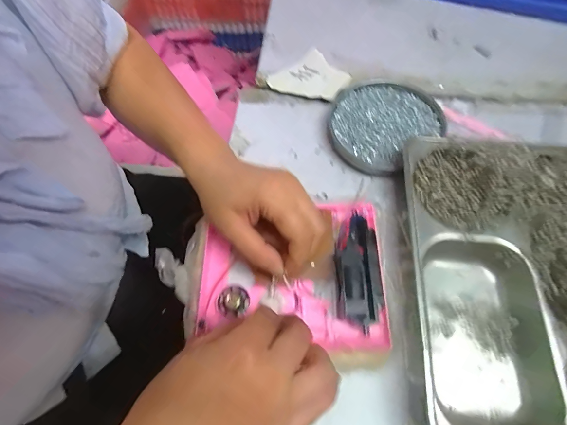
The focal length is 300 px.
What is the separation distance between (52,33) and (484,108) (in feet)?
1.56

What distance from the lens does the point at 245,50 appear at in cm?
127.1

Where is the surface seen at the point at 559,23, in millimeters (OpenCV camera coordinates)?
(417, -287, 458)

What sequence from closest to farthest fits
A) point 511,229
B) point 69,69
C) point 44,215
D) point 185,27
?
point 44,215, point 69,69, point 511,229, point 185,27

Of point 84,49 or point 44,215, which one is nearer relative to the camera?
point 44,215

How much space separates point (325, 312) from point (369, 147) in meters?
0.21

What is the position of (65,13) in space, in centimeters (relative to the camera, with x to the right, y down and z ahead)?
(-16.9, -15.5, 23.6)

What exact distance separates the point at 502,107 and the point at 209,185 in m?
0.40

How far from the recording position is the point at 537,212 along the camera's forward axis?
0.28m

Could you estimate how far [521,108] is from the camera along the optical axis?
0.40 metres

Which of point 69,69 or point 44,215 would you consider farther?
point 69,69

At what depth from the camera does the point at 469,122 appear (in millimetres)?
384

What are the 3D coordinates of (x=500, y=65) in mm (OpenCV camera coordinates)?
(310, -210, 434)

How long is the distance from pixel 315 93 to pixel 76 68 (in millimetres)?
275

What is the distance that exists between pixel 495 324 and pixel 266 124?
1.105 ft

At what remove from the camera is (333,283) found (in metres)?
0.28

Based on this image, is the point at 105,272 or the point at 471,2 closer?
the point at 105,272

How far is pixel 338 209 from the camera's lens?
30.1 centimetres

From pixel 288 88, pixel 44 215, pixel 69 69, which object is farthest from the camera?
pixel 288 88

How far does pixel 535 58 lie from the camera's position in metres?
0.40

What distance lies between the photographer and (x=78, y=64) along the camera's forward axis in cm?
25.6

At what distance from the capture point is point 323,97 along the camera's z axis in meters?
0.41

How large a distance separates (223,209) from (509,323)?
276 mm
